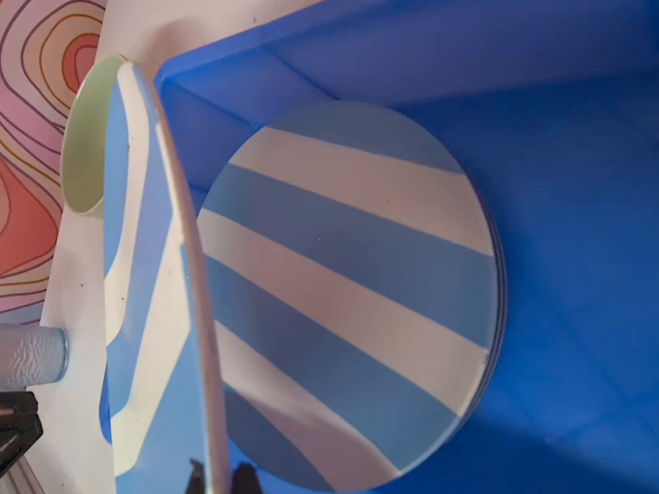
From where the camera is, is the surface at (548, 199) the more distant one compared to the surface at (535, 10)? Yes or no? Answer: Yes
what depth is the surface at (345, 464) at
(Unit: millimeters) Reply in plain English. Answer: 231 millimeters or so.
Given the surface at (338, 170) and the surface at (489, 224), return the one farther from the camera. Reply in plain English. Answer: the surface at (338, 170)
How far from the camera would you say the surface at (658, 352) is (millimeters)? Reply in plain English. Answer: Around 212 millimeters.
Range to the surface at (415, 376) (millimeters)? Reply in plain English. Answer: Looks like 220 millimeters.
